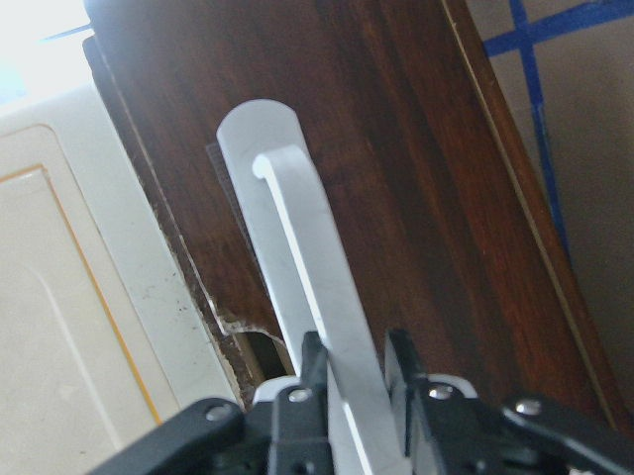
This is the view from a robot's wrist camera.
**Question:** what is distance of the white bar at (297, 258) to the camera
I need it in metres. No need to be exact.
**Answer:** Estimated at 0.14 m.

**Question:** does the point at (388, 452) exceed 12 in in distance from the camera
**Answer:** No

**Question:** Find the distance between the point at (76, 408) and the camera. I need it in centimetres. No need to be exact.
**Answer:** I'd say 23 cm.

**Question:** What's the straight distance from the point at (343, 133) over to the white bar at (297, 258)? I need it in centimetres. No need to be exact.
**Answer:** I'd say 13 cm.

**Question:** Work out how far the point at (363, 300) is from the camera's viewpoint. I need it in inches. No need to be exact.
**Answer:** Depth: 10 in.

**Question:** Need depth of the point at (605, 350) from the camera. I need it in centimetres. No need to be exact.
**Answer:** Depth: 28 cm.

